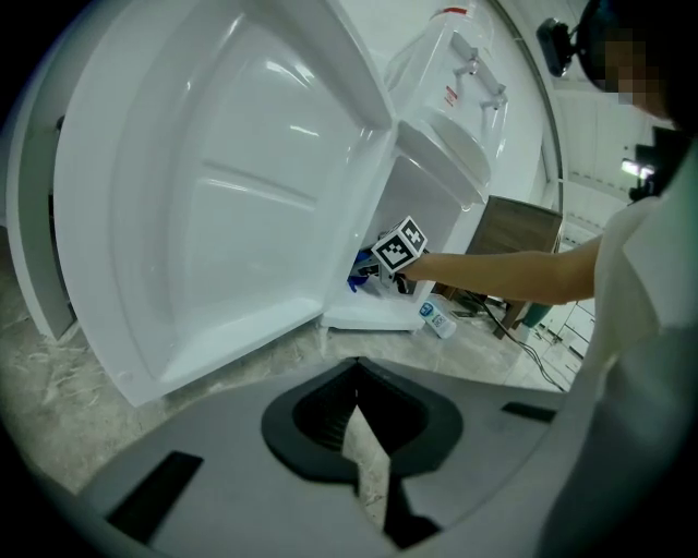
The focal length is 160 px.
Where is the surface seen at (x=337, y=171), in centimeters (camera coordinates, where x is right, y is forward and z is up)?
(-1.9, 20.2, 14.5)

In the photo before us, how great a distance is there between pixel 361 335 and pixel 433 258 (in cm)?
21.4

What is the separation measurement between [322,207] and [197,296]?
179 millimetres

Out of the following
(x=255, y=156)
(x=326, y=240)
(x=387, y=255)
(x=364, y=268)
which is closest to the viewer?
(x=255, y=156)

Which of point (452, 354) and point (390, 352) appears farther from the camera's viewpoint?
point (452, 354)

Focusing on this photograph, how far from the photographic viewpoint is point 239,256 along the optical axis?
0.145m

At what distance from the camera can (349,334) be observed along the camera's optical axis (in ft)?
1.094

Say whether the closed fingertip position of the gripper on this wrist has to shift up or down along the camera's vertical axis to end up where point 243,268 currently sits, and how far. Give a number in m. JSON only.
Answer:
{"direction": "up", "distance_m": 0.063}

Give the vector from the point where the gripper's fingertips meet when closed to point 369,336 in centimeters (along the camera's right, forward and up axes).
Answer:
(3.1, 24.2, -7.7)

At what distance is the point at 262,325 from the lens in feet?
0.606

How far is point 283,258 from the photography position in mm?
199

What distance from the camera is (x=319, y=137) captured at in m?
0.152

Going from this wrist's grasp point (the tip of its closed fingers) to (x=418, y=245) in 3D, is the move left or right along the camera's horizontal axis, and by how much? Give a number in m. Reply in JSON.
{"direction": "right", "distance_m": 0.113}

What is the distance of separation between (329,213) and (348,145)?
0.327 ft

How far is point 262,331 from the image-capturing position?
0.177 metres

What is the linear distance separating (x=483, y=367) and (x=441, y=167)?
22.48 inches

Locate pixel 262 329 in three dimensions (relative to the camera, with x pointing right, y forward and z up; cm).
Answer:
(-10.7, 18.0, -6.3)

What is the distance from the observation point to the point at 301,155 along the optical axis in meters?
0.148

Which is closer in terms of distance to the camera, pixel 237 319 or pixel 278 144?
pixel 278 144

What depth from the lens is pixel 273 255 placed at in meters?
0.183

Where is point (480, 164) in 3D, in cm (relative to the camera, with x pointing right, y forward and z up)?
(25.8, 24.0, 22.7)

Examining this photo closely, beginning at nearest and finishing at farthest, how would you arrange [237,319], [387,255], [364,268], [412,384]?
[412,384], [237,319], [387,255], [364,268]

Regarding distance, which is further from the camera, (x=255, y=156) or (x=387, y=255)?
(x=387, y=255)

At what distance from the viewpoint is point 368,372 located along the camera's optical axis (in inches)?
3.44

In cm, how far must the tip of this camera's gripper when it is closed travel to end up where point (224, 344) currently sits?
14.3

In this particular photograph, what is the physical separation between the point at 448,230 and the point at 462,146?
20.2 cm

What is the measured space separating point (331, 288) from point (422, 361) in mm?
274
